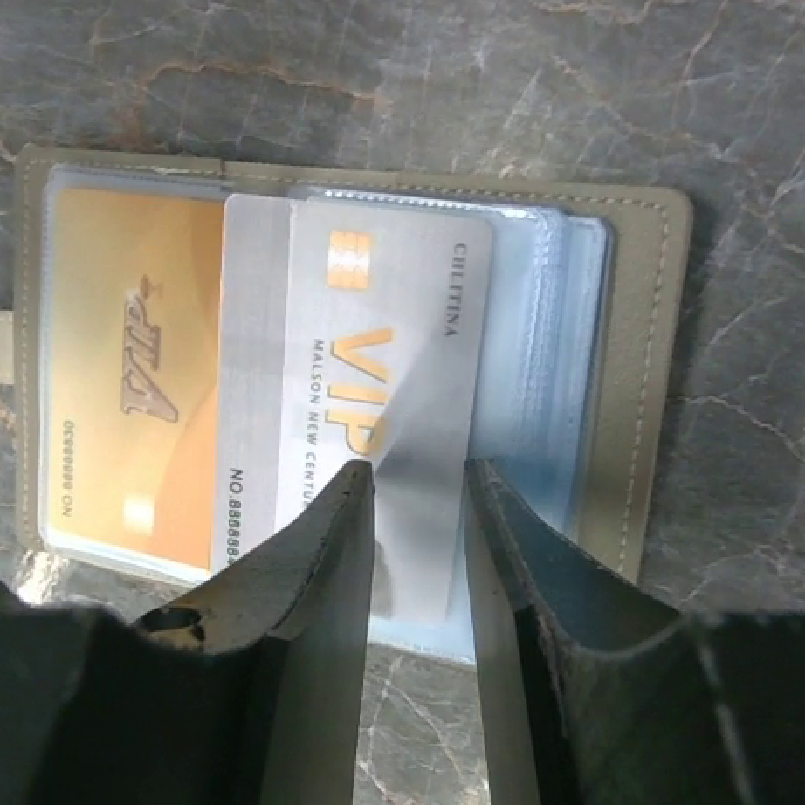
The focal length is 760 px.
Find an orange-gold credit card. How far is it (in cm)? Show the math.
Location: (133, 245)
Edges: (122, 564), (136, 190)
Size in pixels = √((136 - 122)² + (564 - 190)²) = 374 px
Actual size ≈ 9.1 cm
Depth = focal length × actual size / size in pixels = 760 × 9.1 / 374 = 18.5 cm
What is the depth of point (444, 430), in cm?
15.1
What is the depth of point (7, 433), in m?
0.213
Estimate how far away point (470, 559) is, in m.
0.135
